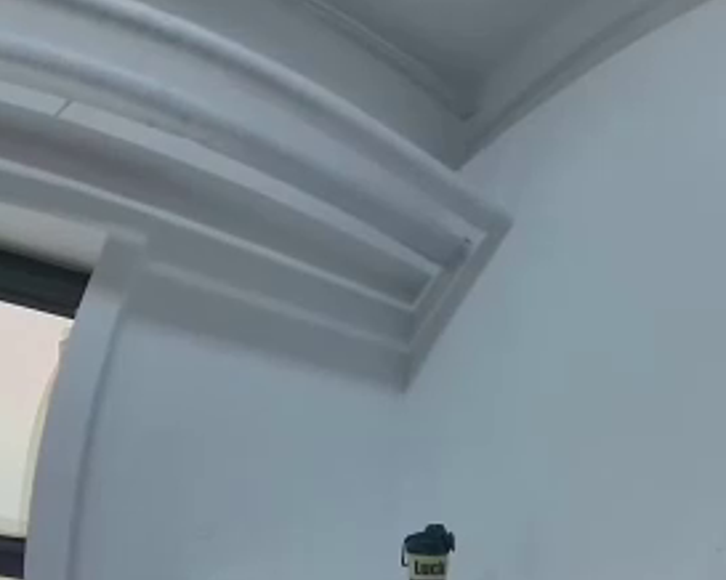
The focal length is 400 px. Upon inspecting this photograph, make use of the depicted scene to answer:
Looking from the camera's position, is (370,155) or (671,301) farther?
(370,155)

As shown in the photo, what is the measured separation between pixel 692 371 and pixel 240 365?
116.3 centimetres

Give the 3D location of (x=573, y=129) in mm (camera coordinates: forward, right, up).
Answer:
(1173, 603, 537)

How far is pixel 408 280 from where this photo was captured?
160.1 centimetres

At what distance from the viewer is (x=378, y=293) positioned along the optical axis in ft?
5.143

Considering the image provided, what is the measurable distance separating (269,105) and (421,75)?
1.300 meters

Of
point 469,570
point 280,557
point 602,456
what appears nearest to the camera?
point 602,456

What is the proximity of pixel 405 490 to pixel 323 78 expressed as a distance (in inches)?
63.81

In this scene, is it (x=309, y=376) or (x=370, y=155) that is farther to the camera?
(x=309, y=376)

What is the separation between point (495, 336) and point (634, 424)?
0.509 meters

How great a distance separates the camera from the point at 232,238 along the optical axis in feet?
4.532

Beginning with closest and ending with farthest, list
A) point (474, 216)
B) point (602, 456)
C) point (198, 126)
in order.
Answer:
1. point (602, 456)
2. point (198, 126)
3. point (474, 216)

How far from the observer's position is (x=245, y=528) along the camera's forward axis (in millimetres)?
1009

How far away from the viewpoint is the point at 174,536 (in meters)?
0.924

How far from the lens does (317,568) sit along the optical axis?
3.373 ft

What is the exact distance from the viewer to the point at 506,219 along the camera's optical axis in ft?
4.081

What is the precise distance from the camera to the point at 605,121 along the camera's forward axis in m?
1.062

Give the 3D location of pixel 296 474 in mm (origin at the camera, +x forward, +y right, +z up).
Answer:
(1140, -221, -531)

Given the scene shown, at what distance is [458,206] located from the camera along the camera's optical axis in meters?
1.222

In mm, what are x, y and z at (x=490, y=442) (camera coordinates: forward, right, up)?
(948, 321, -386)

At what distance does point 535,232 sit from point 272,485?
3.468 feet

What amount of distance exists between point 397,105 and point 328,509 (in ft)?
5.604

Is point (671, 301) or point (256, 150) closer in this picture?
point (671, 301)
